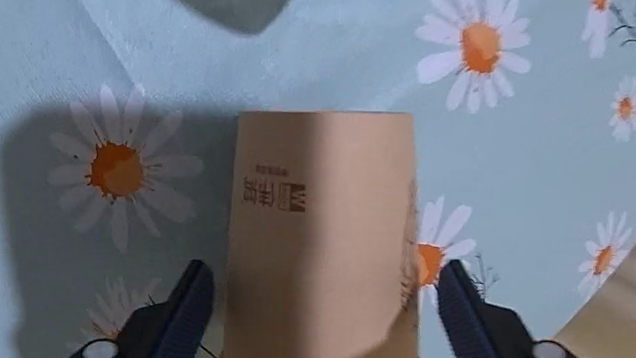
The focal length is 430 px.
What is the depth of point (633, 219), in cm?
25.0
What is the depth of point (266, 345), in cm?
10.4
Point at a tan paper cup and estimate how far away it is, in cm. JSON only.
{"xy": [321, 341], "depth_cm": 10.1}
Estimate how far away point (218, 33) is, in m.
0.135
